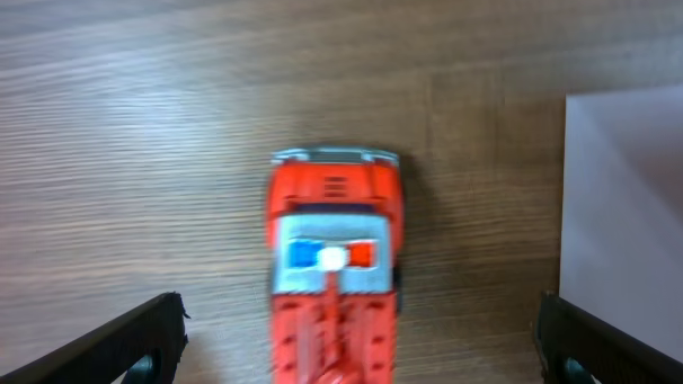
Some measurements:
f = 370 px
Question: How far off is the orange toy vehicle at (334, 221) from the hand's fingertips in centimeters? A rough figure will do. Write numbers in words.
Answer: Four centimetres

